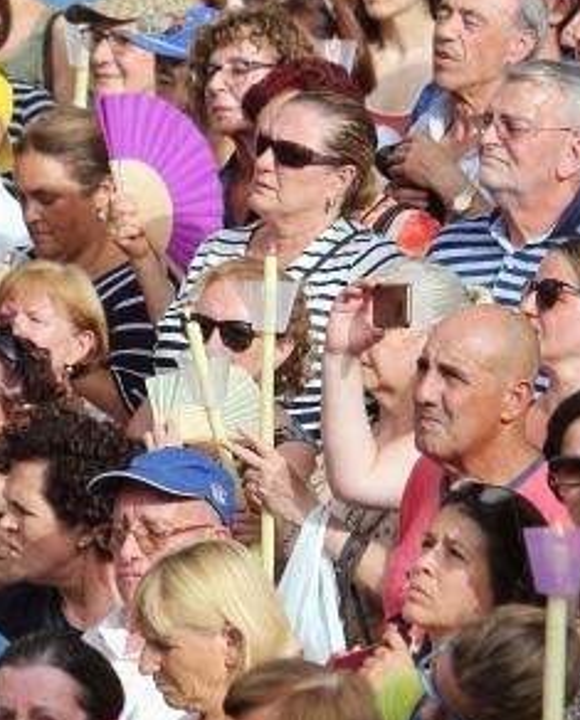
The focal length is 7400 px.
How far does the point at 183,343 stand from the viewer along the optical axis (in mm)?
16722

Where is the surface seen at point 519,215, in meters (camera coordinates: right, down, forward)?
(0.50, -0.32, 16.27)

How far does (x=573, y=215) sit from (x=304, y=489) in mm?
1502

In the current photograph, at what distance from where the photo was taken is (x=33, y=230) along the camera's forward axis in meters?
18.4

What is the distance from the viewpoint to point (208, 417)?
1539cm

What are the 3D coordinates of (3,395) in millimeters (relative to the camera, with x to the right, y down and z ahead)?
(-625, 78, 16151)

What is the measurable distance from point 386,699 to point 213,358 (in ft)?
10.6

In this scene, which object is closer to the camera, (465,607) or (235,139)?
(465,607)

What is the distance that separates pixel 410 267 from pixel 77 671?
149 inches

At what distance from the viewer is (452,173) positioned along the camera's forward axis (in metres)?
17.7

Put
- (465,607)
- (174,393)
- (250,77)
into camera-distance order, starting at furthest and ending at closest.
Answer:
(250,77) → (174,393) → (465,607)

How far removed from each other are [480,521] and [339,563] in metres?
1.90

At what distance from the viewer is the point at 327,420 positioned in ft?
48.5

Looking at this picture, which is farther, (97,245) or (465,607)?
(97,245)

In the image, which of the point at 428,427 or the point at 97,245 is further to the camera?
the point at 97,245

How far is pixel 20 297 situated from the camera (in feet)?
55.4

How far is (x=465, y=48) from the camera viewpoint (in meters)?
18.4

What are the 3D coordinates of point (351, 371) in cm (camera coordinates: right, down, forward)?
(12, 2, 1484)

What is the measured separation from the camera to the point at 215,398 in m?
15.4

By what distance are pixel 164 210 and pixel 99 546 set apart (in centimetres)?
366

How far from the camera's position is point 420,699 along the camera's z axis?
12.4m

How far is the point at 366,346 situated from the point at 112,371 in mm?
2678

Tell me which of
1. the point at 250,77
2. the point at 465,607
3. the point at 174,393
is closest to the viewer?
the point at 465,607
